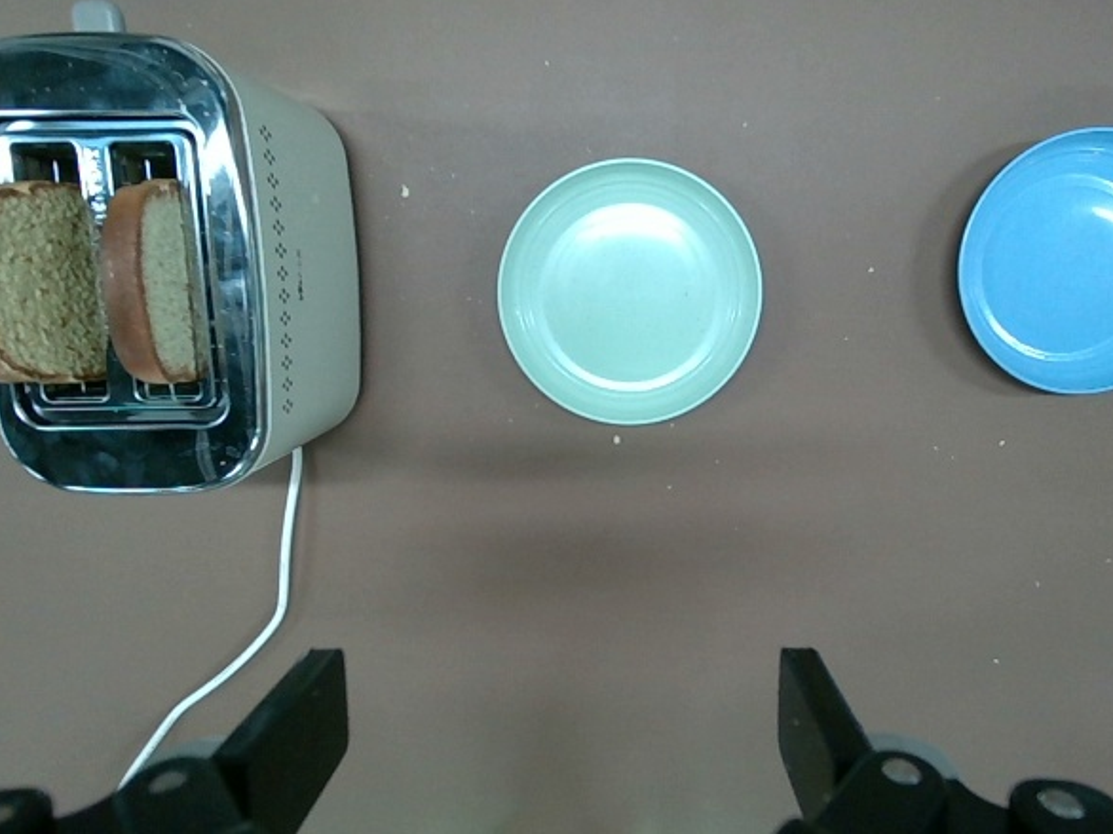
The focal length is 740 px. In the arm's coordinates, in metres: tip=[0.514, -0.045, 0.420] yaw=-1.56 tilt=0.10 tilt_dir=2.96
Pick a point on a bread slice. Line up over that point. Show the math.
Bread slice: pixel (50, 316)
Where the gripper would land: (609, 366)
Gap right in the picture ≈ -0.291 m
Gap up in the picture ≈ 0.061 m
Picture right, in the arm's axes = (cos(yaw), sin(yaw)) = (cos(-1.56), sin(-1.56)) = (0.011, -1.000)
Picture up, in the arm's axes = (-sin(yaw), cos(yaw)) = (1.000, 0.011)
Move = gap right × picture right + gap up × picture up = -0.291 × (0.011, -1.000) + 0.061 × (1.000, 0.011) = (0.058, 0.292) m
New position = tip + move = (0.514, -0.045) + (0.058, 0.292) = (0.572, 0.247) m
Distance to move = √(0.058² + 0.292²) = 0.298 m
Lined up already (within 0.02 m)? 0.298 ≥ 0.02, so no
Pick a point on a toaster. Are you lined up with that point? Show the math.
Toaster: pixel (105, 107)
Where the gripper would land: (609, 366)
Gap right in the picture ≈ -0.254 m
Gap up in the picture ≈ 0.168 m
Picture right, in the arm's axes = (cos(yaw), sin(yaw)) = (cos(-1.56), sin(-1.56)) = (0.011, -1.000)
Picture up, in the arm's axes = (-sin(yaw), cos(yaw)) = (1.000, 0.011)
Move = gap right × picture right + gap up × picture up = -0.254 × (0.011, -1.000) + 0.168 × (1.000, 0.011) = (0.165, 0.256) m
New position = tip + move = (0.514, -0.045) + (0.165, 0.256) = (0.679, 0.211) m
Distance to move = √(0.165² + 0.256²) = 0.305 m
Lined up (within 0.02 m)? 0.305 ≥ 0.02, so no
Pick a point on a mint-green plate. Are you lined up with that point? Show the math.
Mint-green plate: pixel (629, 293)
Where the gripper would land: (609, 366)
Gap right in the picture ≈ 0.018 m
Gap up in the picture ≈ 0.056 m
Picture right, in the arm's axes = (cos(yaw), sin(yaw)) = (cos(-1.56), sin(-1.56)) = (0.011, -1.000)
Picture up, in the arm's axes = (-sin(yaw), cos(yaw)) = (1.000, 0.011)
Move = gap right × picture right + gap up × picture up = 0.018 × (0.011, -1.000) + 0.056 × (1.000, 0.011) = (0.056, -0.017) m
New position = tip + move = (0.514, -0.045) + (0.056, -0.017) = (0.570, -0.062) m
Distance to move = √(0.056² + (-0.017)²) = 0.059 m
Lined up (within 0.02 m)? 0.059 ≥ 0.02, so no
